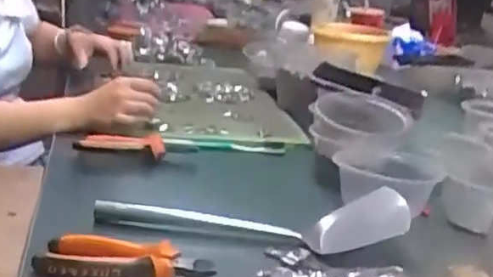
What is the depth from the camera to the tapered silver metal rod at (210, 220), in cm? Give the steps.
Edges: (94, 208), (299, 233)
Actual size across the line of sight ≈ 20.4 cm
Apparent size = √((299 − 94)² + (233 − 208)²) = 207 px
Focal length ≈ 660 px
Depth = focal length × actual size ÷ apparent size = 660 × 20.4 ÷ 207 = 65.0 cm
